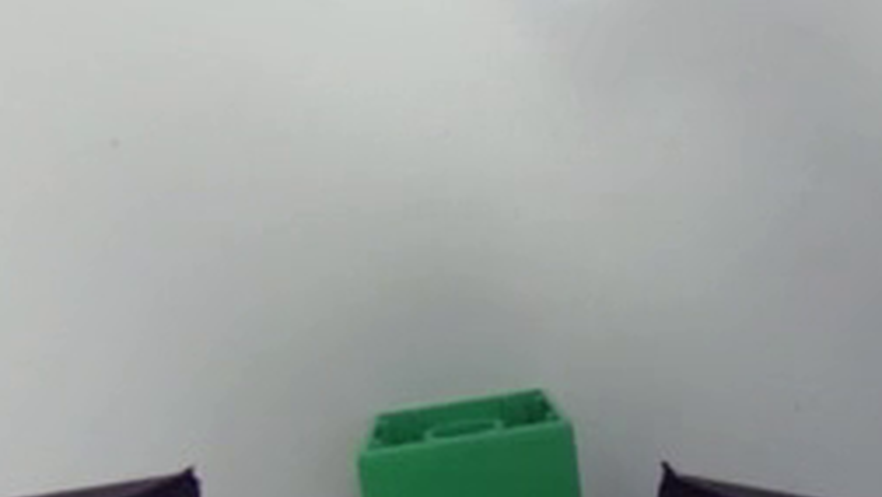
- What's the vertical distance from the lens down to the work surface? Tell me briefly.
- It's 0.143 m up.
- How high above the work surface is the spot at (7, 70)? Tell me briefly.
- Its height is 0.000 m.
